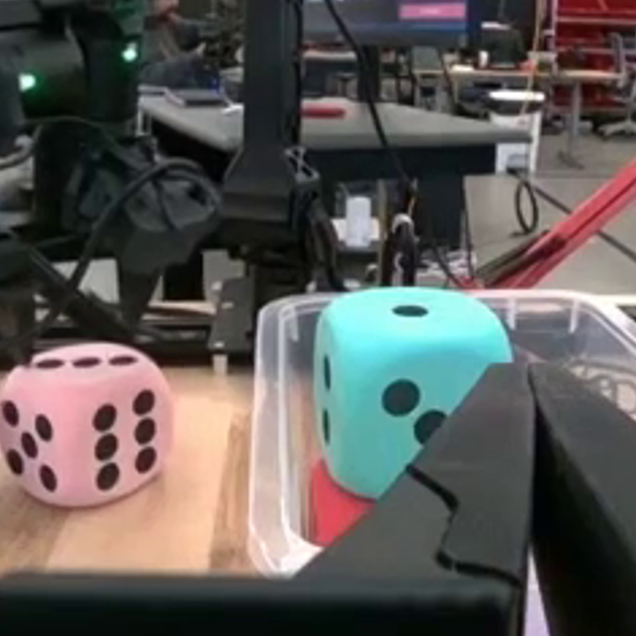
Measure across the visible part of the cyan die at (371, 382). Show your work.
Physical span ≈ 9.4 cm
Opposite edges: (319, 436), (459, 292)
Span in the image = sqrt((459 - 319)^2 + (436 - 292)^2) = 201 px
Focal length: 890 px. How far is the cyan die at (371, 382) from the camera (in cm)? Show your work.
Depth = focal length * physical span / span in the image = 890 * 9.4 / 201 = 41.6 cm
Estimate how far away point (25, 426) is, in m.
0.52
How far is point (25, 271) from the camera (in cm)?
48.0
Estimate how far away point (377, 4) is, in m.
1.18
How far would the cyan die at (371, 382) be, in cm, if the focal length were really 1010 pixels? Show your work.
Depth = focal length * physical span / span in the image = 1010 * 9.4 / 201 = 47.2 cm
